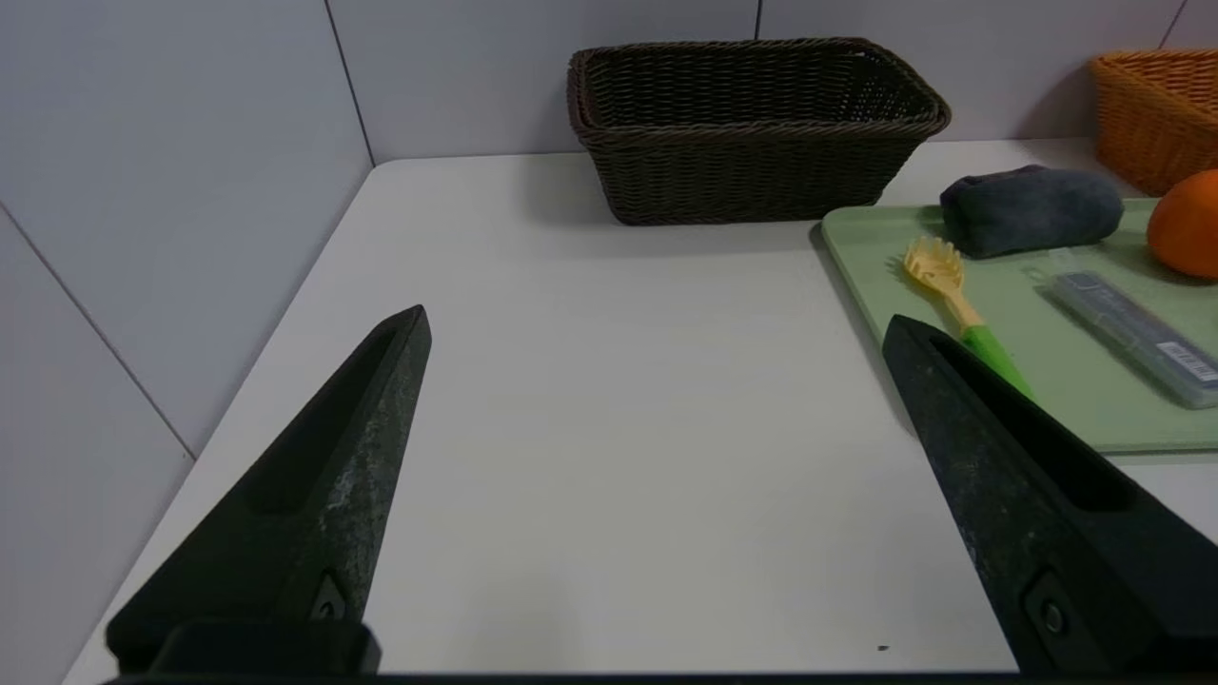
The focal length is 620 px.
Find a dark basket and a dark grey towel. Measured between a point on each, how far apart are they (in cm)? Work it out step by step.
Dark basket: pixel (750, 129), depth: about 44.4 cm
Dark grey towel: pixel (1033, 207), depth: about 45.1 cm
Difference across the image: about 22.0 cm
Depth difference = 45.1 - 44.4 = 0.7 cm
Distance = sqrt(difference across the image^2 + depth difference^2) = sqrt(22.0^2 + 0.7^2) = 22.0 cm
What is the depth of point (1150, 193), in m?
0.56
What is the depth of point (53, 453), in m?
0.27
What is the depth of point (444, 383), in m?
0.40
